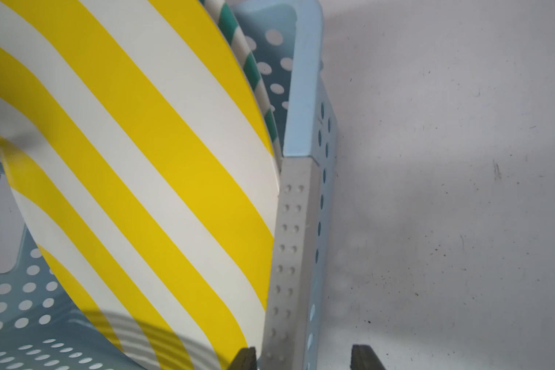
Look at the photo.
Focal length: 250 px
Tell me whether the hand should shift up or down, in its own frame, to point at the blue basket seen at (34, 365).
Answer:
down
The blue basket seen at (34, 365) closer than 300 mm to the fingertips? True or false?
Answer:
true
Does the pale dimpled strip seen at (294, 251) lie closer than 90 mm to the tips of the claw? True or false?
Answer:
true
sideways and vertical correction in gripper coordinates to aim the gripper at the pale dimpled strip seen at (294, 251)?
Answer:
right by 5 mm, up by 38 mm
